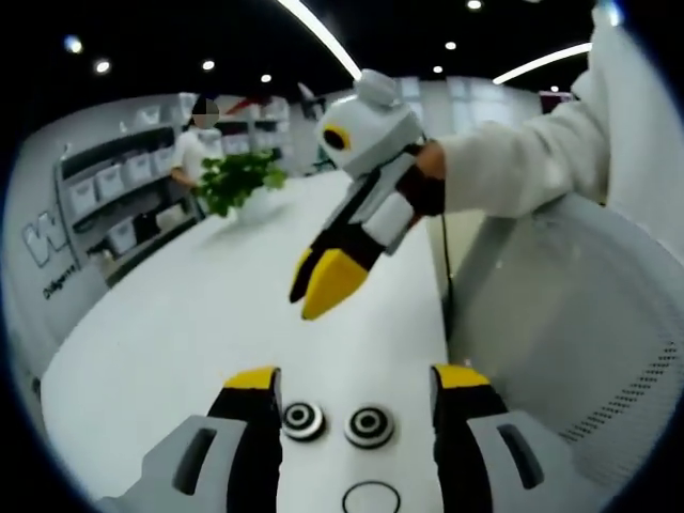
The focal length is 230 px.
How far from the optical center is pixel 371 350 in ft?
0.800

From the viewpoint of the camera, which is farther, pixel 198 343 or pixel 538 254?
pixel 198 343

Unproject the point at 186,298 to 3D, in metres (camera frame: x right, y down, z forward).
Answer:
(-0.360, 0.079, 0.402)

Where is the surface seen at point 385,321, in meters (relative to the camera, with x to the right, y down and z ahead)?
(0.045, 0.074, 0.280)

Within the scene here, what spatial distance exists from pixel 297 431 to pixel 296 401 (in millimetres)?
31

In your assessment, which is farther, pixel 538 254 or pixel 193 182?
pixel 193 182

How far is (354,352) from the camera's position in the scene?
245 mm

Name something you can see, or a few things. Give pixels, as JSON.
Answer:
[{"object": "loose ring", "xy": [372, 498]}]

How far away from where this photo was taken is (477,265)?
25.3cm

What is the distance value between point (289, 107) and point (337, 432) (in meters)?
5.665

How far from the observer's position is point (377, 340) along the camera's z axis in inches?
10.03

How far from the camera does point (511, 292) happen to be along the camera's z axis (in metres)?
0.191

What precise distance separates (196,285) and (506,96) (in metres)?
5.938

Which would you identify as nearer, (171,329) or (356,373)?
(356,373)

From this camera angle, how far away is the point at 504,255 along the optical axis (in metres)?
0.213

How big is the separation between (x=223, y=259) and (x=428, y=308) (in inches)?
20.79

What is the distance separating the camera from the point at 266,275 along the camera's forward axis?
17.14 inches

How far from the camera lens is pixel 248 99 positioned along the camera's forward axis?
2.971 meters
